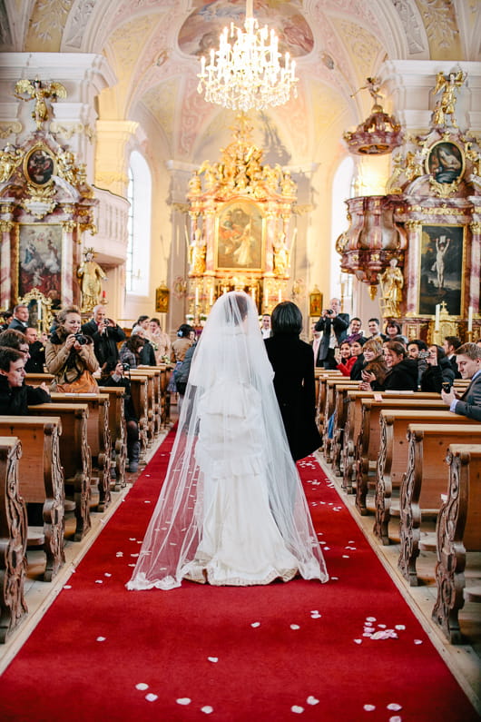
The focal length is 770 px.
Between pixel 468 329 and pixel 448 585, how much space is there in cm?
1002

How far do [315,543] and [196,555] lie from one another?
30.4 inches

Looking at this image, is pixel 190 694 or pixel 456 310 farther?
pixel 456 310

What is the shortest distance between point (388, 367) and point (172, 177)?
1655 cm

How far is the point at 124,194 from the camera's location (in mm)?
19938

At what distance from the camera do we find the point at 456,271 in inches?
579

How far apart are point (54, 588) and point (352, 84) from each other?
17.4 m

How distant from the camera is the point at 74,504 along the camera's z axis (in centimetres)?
551

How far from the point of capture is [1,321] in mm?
11523

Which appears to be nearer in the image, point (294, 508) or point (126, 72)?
point (294, 508)

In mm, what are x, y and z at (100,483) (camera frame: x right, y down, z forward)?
(-1172, 1024, 6445)

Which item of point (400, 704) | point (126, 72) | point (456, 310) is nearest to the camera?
point (400, 704)

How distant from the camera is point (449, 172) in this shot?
1448cm

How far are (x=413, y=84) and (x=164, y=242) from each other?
999 centimetres

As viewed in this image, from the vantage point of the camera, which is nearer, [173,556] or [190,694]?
[190,694]

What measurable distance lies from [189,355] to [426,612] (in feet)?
19.7

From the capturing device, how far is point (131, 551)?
17.3 feet

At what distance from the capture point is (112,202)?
61.0 ft

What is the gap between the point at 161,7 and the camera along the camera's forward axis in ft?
59.1

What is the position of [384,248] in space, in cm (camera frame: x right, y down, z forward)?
(275, -215, 1473)

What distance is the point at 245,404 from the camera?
4.73 metres

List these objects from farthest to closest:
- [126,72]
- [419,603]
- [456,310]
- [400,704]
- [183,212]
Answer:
1. [183,212]
2. [126,72]
3. [456,310]
4. [419,603]
5. [400,704]

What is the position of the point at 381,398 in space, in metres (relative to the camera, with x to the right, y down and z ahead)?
(1.23, 0.33, 6.74)
